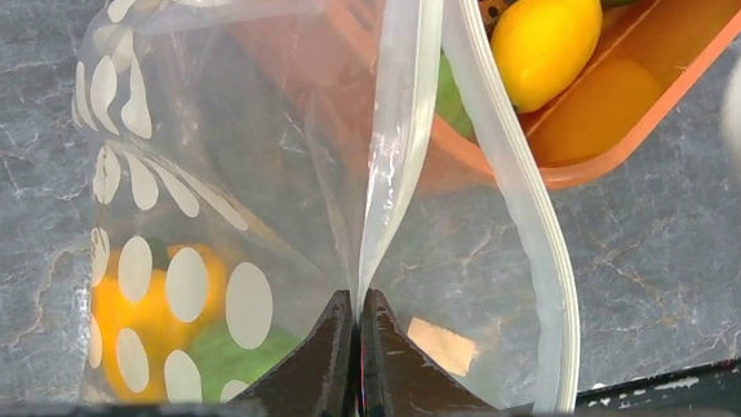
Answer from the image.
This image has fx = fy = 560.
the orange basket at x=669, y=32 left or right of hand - Right
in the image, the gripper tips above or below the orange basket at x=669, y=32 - Below
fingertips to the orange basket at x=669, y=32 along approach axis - 21.7 centimeters
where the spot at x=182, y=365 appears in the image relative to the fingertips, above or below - Below
